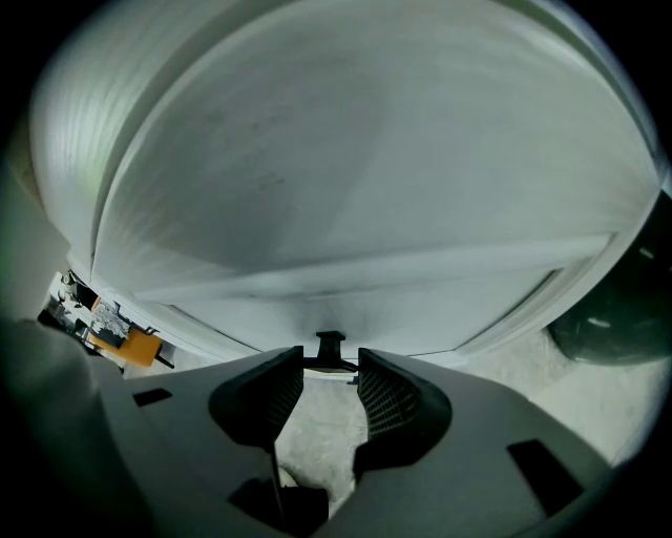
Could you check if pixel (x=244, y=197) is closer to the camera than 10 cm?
Yep.

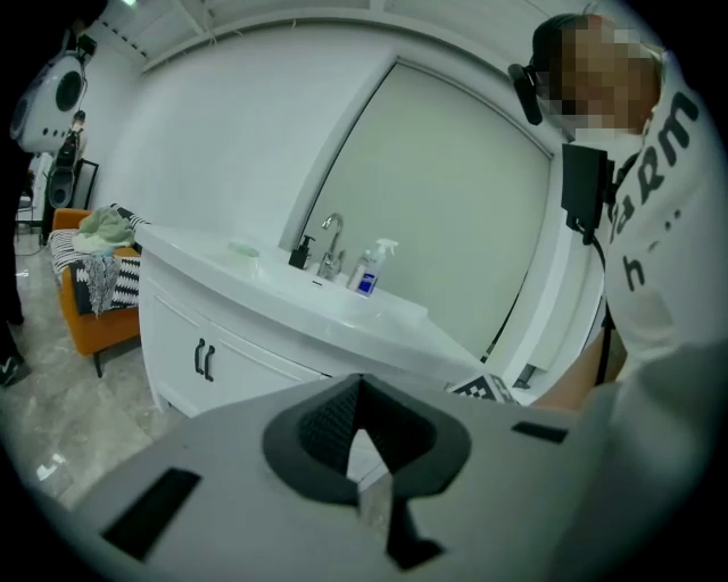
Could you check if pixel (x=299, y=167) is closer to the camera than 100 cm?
Yep.

